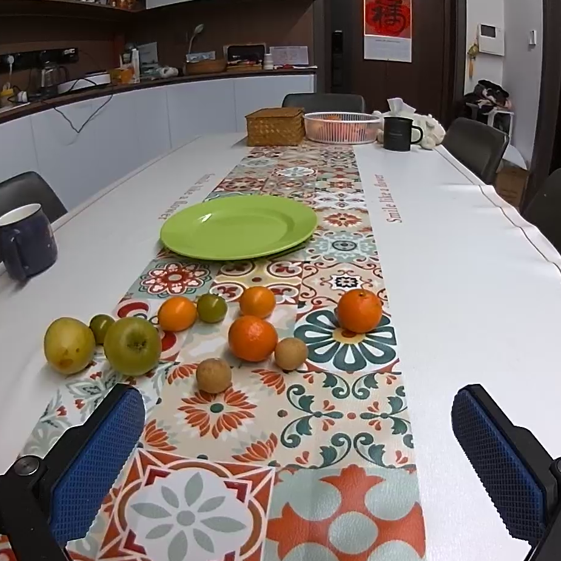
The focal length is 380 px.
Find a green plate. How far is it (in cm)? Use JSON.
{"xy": [244, 225], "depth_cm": 52.9}
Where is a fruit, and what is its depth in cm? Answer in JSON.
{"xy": [133, 346], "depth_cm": 26.5}
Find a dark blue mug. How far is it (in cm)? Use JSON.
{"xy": [28, 247], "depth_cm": 40.7}
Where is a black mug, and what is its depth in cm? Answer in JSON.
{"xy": [399, 130], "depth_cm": 97.9}
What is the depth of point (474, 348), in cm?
30.6
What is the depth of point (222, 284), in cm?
40.5
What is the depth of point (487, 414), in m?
0.087
